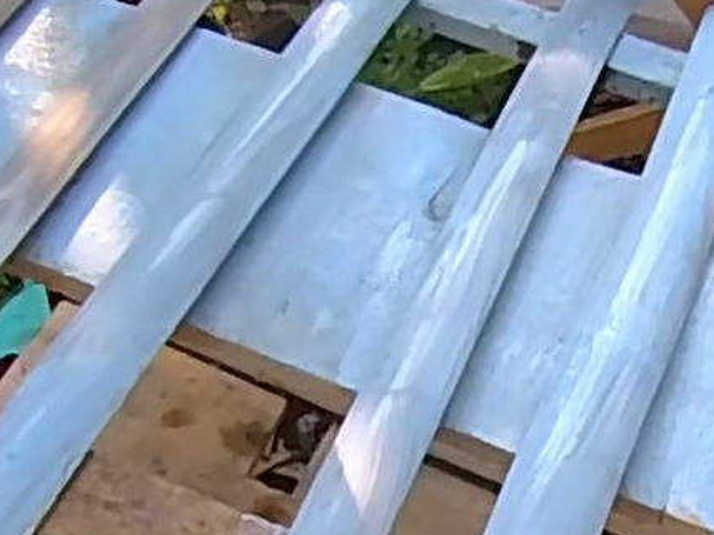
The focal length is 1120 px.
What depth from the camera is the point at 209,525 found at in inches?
18.38

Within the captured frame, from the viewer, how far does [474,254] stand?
536mm

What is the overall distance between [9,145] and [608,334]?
0.335 m

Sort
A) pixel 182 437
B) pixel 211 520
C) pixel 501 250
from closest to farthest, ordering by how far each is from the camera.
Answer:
pixel 211 520 < pixel 501 250 < pixel 182 437

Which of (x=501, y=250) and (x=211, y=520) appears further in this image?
(x=501, y=250)

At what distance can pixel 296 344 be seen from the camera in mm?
534

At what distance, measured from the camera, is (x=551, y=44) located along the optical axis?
625 millimetres

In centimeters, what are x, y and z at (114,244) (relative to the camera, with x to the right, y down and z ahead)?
(-12.1, -1.2, 56.8)

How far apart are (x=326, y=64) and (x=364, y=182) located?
72 mm

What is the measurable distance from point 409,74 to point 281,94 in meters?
0.716

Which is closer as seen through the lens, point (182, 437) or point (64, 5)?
point (64, 5)

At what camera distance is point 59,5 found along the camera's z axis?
2.175ft

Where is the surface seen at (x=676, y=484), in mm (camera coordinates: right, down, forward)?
(139, 94, 483)

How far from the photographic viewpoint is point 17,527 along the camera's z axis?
18.42 inches

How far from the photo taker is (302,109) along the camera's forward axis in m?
0.598

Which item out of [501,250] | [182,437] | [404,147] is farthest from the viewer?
[182,437]

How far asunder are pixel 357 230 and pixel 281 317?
0.210 ft

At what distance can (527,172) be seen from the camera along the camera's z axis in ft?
1.854

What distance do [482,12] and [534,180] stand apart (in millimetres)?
140

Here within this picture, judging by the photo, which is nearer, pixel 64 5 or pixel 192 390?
pixel 64 5

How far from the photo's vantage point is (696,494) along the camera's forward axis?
0.481 m

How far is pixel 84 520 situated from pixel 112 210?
17.4 centimetres

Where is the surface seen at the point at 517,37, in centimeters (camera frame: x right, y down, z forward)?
(9.4, -13.4, 64.4)
